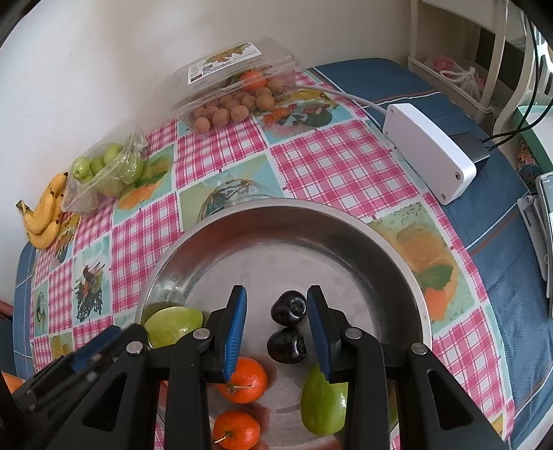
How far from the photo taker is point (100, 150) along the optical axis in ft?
0.996

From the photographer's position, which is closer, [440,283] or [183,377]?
[183,377]

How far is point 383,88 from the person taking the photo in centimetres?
27.6

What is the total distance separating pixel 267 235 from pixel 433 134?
0.611ft

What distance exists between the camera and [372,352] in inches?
2.48

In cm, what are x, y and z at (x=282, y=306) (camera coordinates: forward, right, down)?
(14.8, 0.4, 5.6)

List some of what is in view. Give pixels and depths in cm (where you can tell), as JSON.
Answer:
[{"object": "cable", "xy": [368, 102]}, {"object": "steel bowl", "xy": [403, 276], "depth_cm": 12.9}]

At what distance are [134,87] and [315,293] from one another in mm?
421

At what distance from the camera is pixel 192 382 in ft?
0.166

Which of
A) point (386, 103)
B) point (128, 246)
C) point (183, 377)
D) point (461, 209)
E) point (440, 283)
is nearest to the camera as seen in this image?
point (183, 377)

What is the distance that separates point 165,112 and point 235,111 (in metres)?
0.164

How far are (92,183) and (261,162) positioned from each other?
0.250m

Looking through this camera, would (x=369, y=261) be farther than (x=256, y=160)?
No

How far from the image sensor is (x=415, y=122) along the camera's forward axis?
17.0 centimetres

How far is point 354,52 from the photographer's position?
327 millimetres

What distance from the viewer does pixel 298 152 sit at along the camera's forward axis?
237 millimetres

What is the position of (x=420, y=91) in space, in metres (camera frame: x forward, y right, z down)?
(0.262, 0.238, -0.223)

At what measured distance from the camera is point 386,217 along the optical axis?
18.4 centimetres
